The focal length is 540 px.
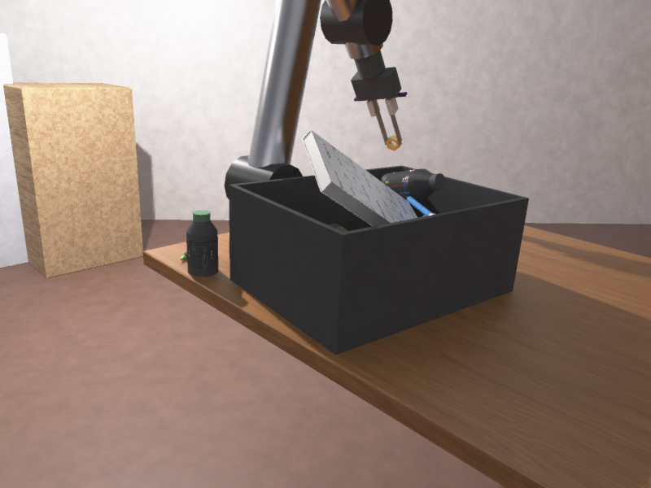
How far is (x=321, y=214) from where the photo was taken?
1.023 m

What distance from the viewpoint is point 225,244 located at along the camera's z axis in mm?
1121

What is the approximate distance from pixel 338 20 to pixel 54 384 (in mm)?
1347

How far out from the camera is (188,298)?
2.273 m

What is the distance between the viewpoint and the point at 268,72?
97.3cm

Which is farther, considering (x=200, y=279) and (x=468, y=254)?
(x=200, y=279)

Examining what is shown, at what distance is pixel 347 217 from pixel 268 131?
0.228 m

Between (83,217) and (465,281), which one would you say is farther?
(83,217)

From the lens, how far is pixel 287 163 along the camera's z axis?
99.5 cm

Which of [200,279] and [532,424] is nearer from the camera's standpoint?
[532,424]

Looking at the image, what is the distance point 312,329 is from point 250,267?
0.178m

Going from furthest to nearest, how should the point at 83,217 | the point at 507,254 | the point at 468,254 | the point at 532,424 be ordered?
the point at 83,217, the point at 507,254, the point at 468,254, the point at 532,424

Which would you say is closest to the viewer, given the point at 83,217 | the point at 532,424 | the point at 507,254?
the point at 532,424

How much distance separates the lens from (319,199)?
1.009 m

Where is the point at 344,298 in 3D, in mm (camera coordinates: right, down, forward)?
(25, 70, 706)

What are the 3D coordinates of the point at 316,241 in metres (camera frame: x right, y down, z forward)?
(-0.012, -0.003, 0.721)

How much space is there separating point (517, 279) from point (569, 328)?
0.191m

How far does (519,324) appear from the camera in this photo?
838 mm

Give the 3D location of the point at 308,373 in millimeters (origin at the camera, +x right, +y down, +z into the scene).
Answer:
(-55, 426, 1778)

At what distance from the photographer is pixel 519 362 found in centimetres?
73.3

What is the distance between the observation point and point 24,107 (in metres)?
2.147

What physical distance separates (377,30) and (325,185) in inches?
20.16

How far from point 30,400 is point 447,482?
119.1 cm
